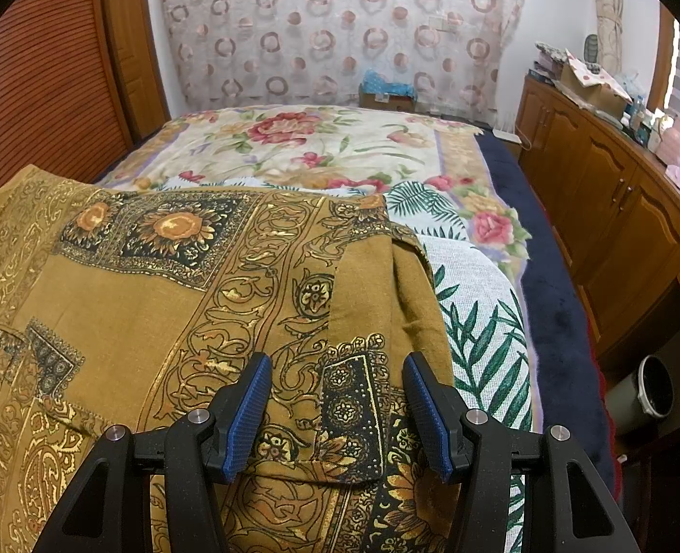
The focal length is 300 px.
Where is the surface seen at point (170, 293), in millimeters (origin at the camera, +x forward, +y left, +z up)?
(142, 92, -9)

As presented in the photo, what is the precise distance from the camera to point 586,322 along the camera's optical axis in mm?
429

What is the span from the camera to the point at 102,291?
141 millimetres

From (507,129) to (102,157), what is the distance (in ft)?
7.30

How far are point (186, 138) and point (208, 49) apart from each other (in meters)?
1.09

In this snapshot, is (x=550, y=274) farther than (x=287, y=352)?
Yes

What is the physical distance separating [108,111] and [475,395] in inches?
55.78

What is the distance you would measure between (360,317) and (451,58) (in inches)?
73.14

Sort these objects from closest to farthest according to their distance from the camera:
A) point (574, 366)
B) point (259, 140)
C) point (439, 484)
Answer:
point (439, 484) < point (574, 366) < point (259, 140)

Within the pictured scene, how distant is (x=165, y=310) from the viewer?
0.14m

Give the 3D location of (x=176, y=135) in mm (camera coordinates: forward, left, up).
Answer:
(956, 647, 565)

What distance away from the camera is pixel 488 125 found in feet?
5.10

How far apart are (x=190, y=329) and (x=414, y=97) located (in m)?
1.75

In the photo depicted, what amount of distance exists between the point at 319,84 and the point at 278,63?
0.30 m

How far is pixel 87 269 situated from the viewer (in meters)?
0.15

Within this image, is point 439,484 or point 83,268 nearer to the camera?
point 439,484

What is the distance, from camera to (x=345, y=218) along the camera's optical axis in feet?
0.56

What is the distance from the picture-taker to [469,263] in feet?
0.53

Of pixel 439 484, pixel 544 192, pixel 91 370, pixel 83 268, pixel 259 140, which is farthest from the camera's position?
pixel 544 192

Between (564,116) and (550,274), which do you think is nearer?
(550,274)

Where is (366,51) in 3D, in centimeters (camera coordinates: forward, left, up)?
(137.6, -16.2, 132.2)

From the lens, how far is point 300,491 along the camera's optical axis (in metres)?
0.08

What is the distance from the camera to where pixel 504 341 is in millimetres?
127
